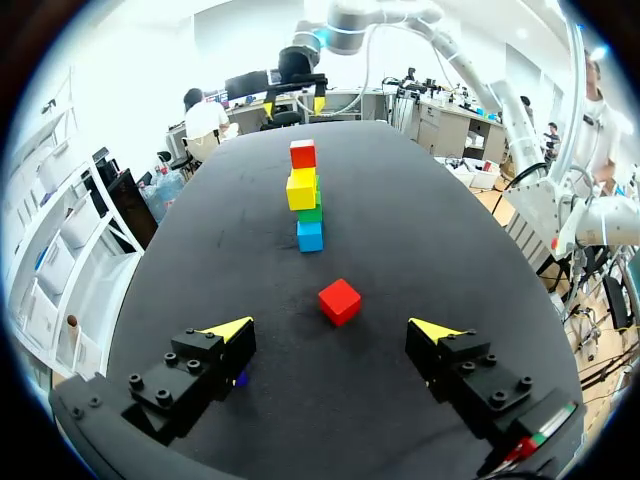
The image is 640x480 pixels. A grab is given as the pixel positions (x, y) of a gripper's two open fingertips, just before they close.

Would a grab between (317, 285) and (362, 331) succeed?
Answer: Yes

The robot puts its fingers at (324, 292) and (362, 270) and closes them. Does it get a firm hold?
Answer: No

